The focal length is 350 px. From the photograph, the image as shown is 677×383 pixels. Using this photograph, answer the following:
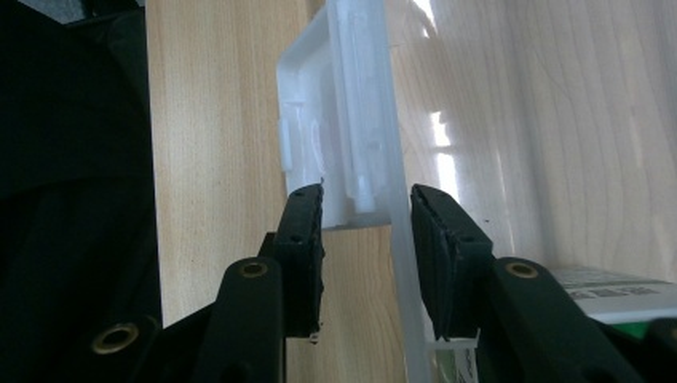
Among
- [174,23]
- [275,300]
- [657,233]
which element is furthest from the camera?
[174,23]

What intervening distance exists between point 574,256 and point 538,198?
0.03 m

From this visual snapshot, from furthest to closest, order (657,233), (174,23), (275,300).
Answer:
(174,23)
(657,233)
(275,300)

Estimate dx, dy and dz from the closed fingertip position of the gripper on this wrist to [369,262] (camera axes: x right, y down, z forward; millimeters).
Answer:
(7, 29, 61)

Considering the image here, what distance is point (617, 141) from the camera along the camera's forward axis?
169mm

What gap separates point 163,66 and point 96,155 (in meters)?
0.08

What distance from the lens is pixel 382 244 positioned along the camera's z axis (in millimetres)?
174

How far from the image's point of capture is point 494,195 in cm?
17.1

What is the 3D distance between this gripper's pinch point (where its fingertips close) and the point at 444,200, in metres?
0.03

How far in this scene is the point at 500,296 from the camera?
6.3 cm

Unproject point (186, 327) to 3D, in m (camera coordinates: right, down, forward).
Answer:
(-0.028, 0.025, 0.063)

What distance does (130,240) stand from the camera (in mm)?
242

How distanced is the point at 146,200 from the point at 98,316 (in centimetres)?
8.5

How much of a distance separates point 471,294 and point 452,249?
0.033 feet

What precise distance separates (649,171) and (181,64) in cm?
24.7

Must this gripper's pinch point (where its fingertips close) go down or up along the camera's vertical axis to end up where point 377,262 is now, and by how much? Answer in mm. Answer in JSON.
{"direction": "down", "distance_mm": 29}

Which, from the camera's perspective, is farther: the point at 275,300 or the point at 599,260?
the point at 599,260

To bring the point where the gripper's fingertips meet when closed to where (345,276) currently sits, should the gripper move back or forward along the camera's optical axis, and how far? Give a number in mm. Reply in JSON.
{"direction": "forward", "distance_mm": 62}

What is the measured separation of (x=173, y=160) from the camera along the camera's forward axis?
18.7 centimetres

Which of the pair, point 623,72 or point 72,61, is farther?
point 72,61

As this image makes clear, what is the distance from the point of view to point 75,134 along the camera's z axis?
0.21 metres

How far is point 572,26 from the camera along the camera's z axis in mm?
177

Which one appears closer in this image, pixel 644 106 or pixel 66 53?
pixel 644 106

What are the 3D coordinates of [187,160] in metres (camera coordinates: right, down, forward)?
(-0.081, -0.017, 0.186)

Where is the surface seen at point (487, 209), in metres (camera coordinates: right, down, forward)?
(0.074, 0.009, 0.171)

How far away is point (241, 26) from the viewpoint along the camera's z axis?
0.630ft
